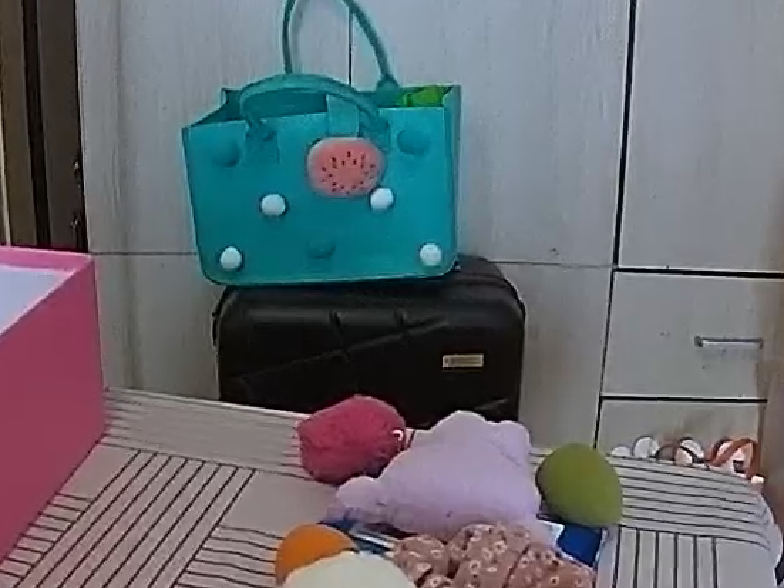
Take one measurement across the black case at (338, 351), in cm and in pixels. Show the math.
Actual size ≈ 34.6 cm
Opposite edges: (219, 363), (523, 334)
Size in pixels = sqrt((523 - 219)^2 + (363 - 334)^2) = 305 px
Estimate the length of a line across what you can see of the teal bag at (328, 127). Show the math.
Actual size ≈ 29.9 cm
Opposite edges: (185, 127), (458, 127)
Size in pixels = 458 - 185 = 273 px
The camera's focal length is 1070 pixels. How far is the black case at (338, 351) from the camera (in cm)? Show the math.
Distance from the camera = focal length * actual size / size in pixels = 1070 * 34.6 / 305 = 121.4 cm
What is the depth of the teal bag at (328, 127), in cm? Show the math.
Distance from the camera = focal length * actual size / size in pixels = 1070 * 29.9 / 273 = 117.2 cm
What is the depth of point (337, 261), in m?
1.20
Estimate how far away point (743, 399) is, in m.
1.44
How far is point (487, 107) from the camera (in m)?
1.30
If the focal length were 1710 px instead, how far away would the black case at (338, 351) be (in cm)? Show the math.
Distance from the camera = focal length * actual size / size in pixels = 1710 * 34.6 / 305 = 194.0 cm
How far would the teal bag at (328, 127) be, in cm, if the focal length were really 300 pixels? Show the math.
Distance from the camera = focal length * actual size / size in pixels = 300 * 29.9 / 273 = 32.9 cm
